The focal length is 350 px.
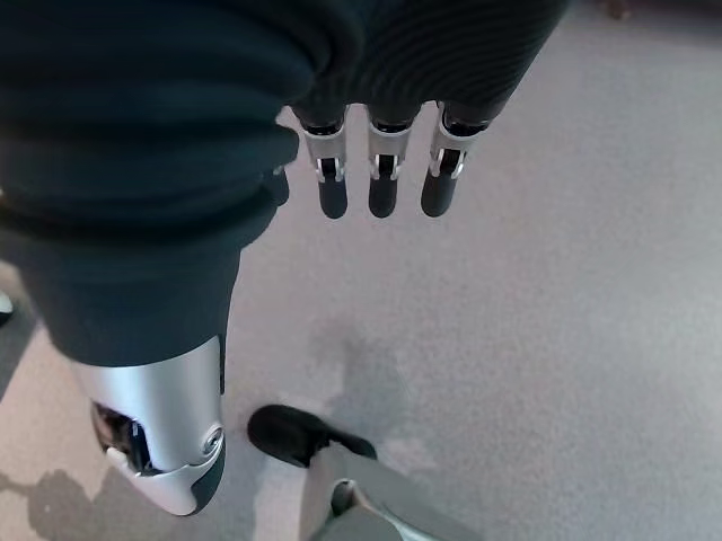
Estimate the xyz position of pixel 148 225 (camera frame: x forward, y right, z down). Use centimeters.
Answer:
(6.6, -3.7, -1.1)

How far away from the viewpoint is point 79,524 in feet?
1.660

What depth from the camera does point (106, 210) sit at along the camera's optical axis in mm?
62

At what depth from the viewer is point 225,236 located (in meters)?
0.074

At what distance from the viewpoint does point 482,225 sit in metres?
0.617

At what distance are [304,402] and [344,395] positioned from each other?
6.3 centimetres

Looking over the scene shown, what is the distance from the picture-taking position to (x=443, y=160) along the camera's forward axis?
160 millimetres

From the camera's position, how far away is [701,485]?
49.2 centimetres

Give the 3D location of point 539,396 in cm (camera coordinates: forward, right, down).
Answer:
(53.3, 29.2, 16.3)

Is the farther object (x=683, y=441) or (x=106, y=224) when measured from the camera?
(x=683, y=441)

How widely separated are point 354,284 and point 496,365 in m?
0.255

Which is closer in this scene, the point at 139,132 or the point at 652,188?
the point at 139,132

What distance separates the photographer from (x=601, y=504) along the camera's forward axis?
0.490m

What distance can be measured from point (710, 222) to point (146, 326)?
86.5cm

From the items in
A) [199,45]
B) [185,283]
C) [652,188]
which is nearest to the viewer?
[199,45]

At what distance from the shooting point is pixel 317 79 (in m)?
0.079

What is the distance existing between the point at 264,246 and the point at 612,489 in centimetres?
63.5

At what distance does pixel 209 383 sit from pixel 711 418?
2.396ft

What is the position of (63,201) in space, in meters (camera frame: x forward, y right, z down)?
(0.060, -0.048, -0.015)

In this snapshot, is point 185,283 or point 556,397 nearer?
point 185,283

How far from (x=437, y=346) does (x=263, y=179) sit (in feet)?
1.704

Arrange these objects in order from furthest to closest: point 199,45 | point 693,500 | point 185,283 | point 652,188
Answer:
point 652,188 > point 693,500 > point 185,283 > point 199,45

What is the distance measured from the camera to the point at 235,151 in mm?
65
